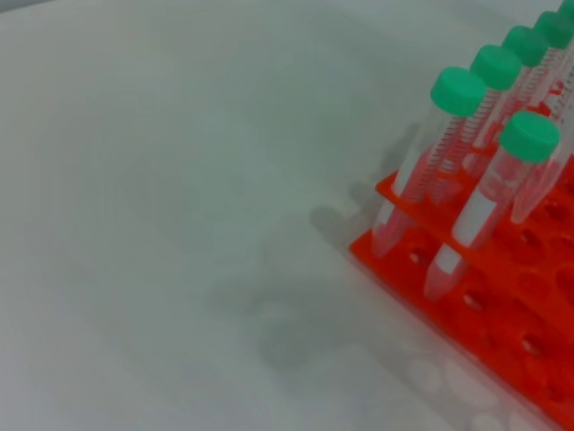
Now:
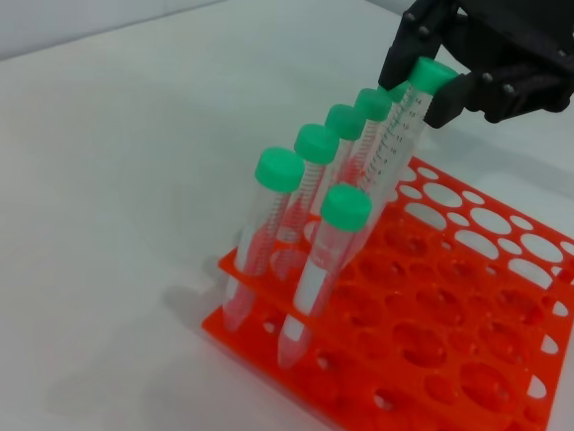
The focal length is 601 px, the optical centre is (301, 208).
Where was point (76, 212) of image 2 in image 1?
[231, 126]
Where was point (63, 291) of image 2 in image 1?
[221, 199]
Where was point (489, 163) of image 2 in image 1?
out of view
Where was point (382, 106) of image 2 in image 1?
[564, 32]
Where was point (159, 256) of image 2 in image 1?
[308, 176]
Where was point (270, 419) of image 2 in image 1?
[413, 346]
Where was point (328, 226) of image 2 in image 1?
[506, 154]
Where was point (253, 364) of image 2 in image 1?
[398, 291]
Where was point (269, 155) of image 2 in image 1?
[449, 73]
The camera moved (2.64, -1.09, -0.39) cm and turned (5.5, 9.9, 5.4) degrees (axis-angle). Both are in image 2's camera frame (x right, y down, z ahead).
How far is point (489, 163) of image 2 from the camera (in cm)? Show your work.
Same point in image 1: out of view, so can't triangulate
Depth ~ 59.0 cm
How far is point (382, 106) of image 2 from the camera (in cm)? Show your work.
Same point in image 1: (564, 32)
Lens distortion: small
Corrected for the turn = (564, 32) rotated by (-5.5, -9.9, -5.4) degrees = (430, 84)
Disparity in x = 430 - 382 = 48 px
Pixels from centre = 430 - 301 = 129 px
Depth = (focal length * move right - pixels from centre * move ahead) / disparity = (601 * 2.64 - 129 * (-0.39)) / 48 = (1586.64 - (-50.31)) / 48 = 1636.95 / 48 = 34.1 cm
